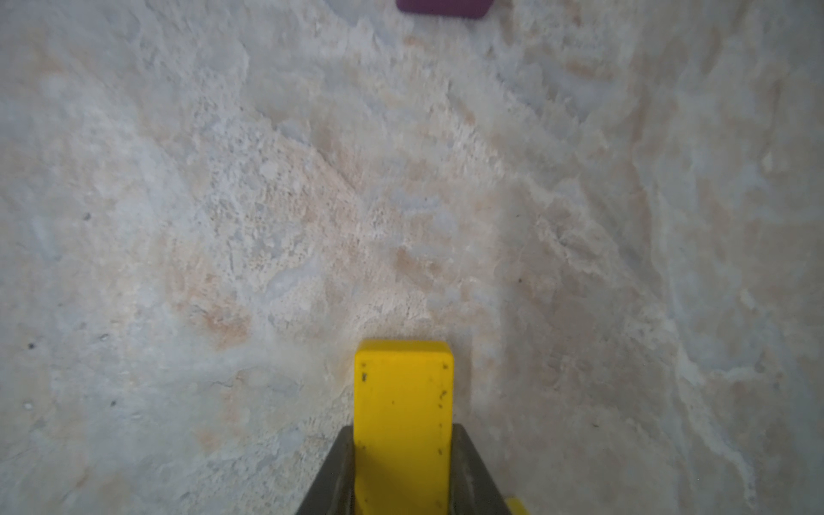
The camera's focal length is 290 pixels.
Prompt: Could you work out how far sideways the hand needs to shift to line up with the yellow block at (404, 372)? [millimeters]
Response: 1 to the right

Prompt: Point the gripper at the yellow block at (404, 372): going by the camera picture, up or down?
Response: up

Prompt: Estimate depth: the yellow block at (404, 372). [millimeters] Number only.
Response: 81

